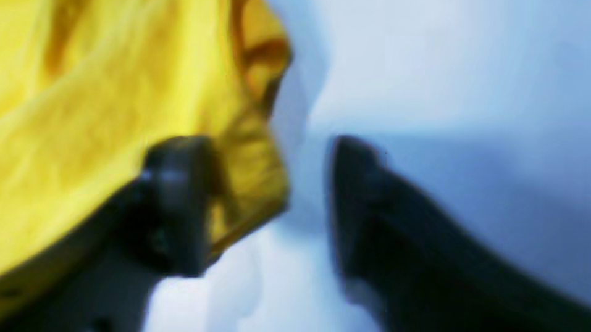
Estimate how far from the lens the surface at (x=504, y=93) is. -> Roughly 10.8 cm
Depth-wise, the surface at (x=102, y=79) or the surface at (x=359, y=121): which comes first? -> The surface at (x=359, y=121)
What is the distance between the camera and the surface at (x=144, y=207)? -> Roughly 8.0 cm
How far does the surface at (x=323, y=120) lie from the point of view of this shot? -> Roughly 12.4 cm
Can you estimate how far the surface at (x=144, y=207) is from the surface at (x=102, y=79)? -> Roughly 9.6 cm
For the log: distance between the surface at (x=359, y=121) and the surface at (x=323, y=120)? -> Roughly 1.3 cm
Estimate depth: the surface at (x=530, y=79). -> Roughly 10.6 cm
